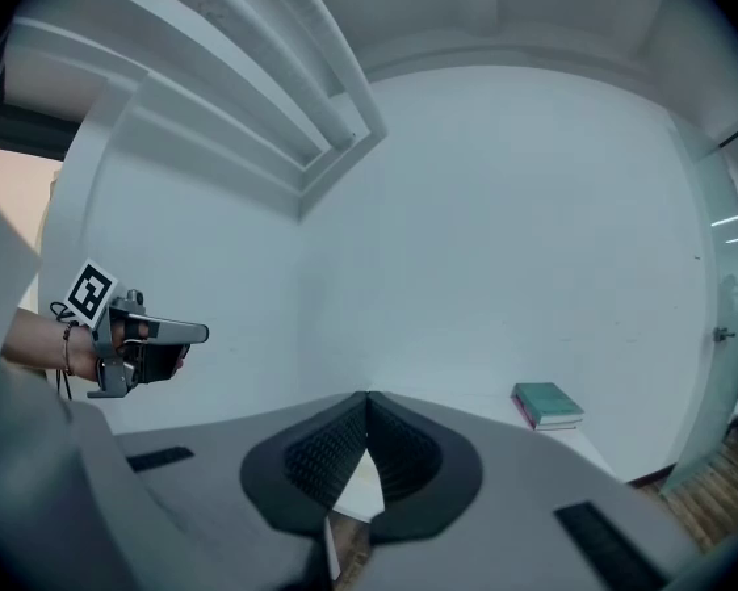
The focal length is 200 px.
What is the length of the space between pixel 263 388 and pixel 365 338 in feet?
1.92

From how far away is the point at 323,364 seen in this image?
1.02m

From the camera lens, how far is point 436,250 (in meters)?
0.82

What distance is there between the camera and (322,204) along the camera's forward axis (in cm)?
102.3

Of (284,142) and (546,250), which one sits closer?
(546,250)

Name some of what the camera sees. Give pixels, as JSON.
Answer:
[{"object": "green book", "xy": [546, 405]}]

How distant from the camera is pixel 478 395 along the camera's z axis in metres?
0.74

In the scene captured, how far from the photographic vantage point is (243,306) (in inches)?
31.66

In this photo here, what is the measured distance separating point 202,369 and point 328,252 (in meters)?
0.79

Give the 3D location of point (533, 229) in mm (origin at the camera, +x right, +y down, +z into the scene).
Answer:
(686, -272, 665)

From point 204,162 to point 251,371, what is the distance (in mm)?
940

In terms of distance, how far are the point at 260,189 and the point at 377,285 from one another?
748 millimetres

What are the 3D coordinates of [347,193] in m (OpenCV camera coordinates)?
(-0.113, -0.535, 0.968)

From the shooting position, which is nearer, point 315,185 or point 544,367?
point 544,367

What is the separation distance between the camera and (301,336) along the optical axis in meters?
1.07

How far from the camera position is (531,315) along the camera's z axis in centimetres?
67.7

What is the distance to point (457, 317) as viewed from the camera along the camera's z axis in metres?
0.79

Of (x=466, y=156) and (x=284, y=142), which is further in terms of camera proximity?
(x=284, y=142)
